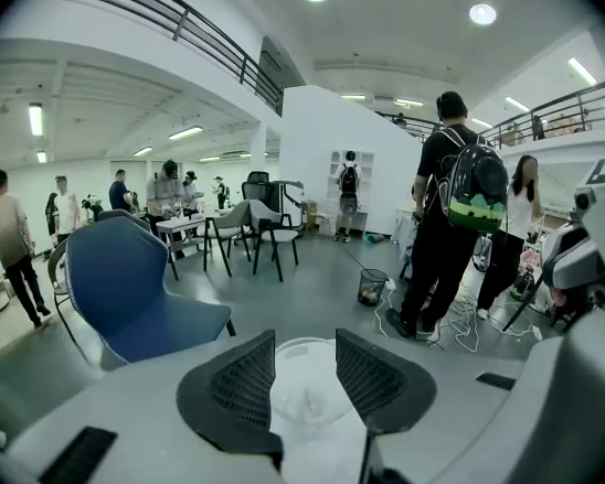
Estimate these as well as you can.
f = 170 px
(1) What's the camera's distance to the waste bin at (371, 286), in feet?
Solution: 4.8 feet
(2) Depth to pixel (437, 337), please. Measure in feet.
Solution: 3.4 feet
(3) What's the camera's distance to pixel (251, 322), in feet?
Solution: 4.1 feet
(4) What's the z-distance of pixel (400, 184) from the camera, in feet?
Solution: 12.2 feet
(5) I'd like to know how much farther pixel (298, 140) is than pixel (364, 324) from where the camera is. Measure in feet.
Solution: 9.5 feet
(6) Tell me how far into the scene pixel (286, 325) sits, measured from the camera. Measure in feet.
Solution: 4.1 feet
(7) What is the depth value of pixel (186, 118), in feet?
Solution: 10.2 feet
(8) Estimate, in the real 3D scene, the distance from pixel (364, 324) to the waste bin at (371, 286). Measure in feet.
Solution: 1.2 feet
